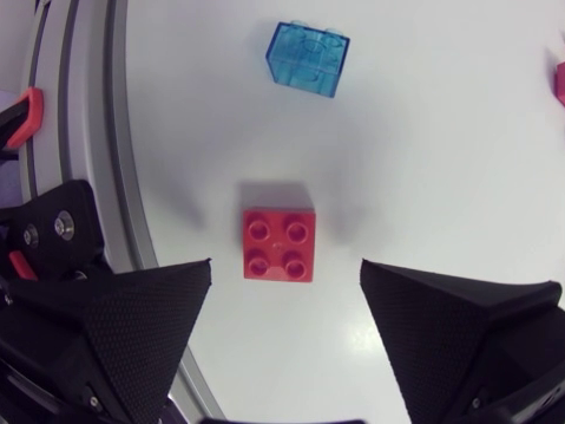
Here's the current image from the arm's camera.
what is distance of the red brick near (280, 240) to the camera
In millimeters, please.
116 mm.

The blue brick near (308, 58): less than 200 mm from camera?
Yes.

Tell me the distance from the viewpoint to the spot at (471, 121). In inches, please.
5 in.

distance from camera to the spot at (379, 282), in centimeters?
9 cm.

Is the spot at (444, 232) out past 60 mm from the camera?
Yes.

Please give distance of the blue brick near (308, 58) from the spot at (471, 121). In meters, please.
0.10 m.

